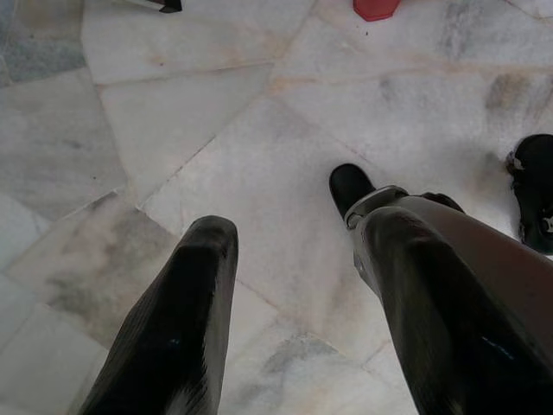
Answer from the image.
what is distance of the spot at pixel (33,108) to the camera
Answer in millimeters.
Looking through the camera, the spot at pixel (33,108) is about 689 mm away.
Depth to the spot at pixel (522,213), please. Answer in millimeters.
The camera sees the spot at pixel (522,213) at a depth of 596 mm.
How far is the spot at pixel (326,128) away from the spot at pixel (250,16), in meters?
The vector from the spot at pixel (326,128) to the spot at pixel (250,16) has a length of 0.23 m.
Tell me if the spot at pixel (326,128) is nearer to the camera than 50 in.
Yes.
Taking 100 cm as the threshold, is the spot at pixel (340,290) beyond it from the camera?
No.
